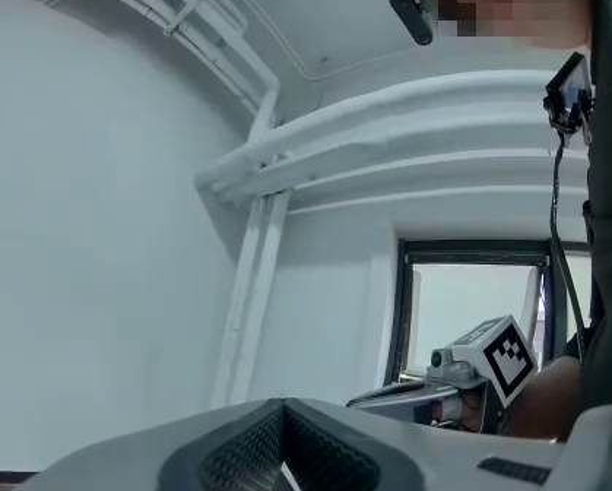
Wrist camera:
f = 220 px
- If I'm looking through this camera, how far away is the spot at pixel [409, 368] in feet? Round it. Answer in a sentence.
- It's roughly 4 ft from the lens.
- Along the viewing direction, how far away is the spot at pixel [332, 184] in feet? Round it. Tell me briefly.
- About 5 ft from the camera.
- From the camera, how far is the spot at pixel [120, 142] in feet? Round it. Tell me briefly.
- 4 ft.
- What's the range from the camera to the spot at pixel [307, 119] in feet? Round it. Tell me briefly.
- Depth: 3 ft.
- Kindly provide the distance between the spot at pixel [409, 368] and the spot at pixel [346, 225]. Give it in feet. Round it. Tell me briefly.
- About 3 ft apart.
